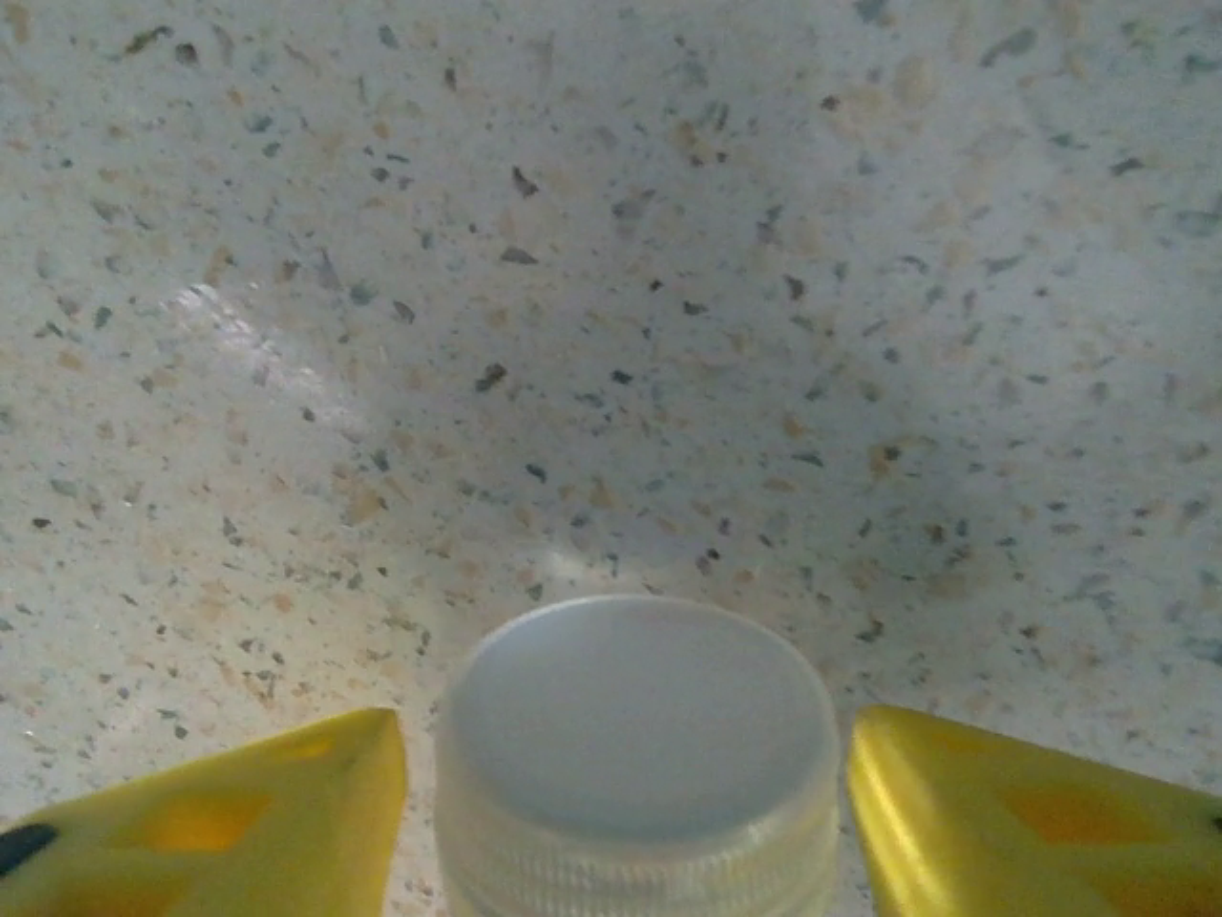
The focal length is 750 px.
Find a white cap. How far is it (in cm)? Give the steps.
Pixel: (638, 746)
Edges: (436, 756), (839, 756)
Span in pixels = 839 − 436 = 403 px
Physical span ≈ 3.9 cm
Distance = focal length × physical span ÷ span in pixels = 750 × 3.9 ÷ 403 = 7.3 cm
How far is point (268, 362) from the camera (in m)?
0.09
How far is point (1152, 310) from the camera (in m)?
0.08
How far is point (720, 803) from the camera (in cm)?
6.5
